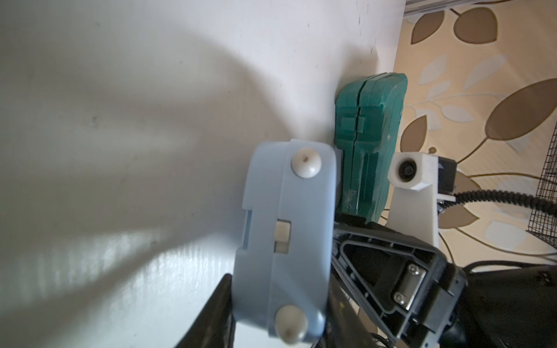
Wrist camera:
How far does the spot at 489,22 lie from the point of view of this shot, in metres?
0.456

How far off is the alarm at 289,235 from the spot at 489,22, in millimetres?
716

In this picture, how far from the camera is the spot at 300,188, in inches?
3.3

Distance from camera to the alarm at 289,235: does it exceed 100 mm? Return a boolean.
False

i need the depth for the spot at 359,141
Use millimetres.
230

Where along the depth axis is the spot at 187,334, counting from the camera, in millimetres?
61

